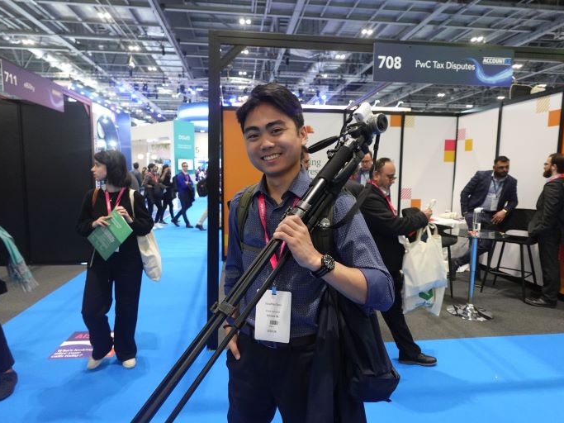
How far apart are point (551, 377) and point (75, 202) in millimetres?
5809

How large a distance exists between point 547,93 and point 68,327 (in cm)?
609

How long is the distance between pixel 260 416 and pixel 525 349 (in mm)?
2886

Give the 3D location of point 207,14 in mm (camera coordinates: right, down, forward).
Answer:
(-1709, -4531, 7931)

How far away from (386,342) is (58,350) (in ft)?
9.11

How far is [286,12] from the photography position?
733 centimetres

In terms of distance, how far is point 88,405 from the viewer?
219 cm

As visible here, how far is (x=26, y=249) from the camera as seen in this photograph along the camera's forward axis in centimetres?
514

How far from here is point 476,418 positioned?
2.14m

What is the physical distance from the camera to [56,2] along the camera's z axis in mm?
6810

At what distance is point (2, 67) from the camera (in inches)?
122

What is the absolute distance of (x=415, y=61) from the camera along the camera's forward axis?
2909mm

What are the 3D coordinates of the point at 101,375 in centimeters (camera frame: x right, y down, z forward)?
(-130, 119, 249)

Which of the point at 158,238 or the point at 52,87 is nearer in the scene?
the point at 52,87

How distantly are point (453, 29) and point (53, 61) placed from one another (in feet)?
37.1

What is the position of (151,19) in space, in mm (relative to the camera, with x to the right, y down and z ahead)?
(-3047, -4485, 8044)

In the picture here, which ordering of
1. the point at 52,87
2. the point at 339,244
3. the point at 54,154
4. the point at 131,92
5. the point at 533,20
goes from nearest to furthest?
the point at 339,244, the point at 52,87, the point at 54,154, the point at 533,20, the point at 131,92

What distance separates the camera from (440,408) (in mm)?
2229

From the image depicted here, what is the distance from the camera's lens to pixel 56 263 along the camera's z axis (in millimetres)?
5195

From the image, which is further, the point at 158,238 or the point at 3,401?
the point at 158,238

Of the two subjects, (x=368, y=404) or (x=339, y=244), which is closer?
(x=339, y=244)

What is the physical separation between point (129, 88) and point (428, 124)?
12.2 m

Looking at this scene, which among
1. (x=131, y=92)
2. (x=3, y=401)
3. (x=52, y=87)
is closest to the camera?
(x=3, y=401)
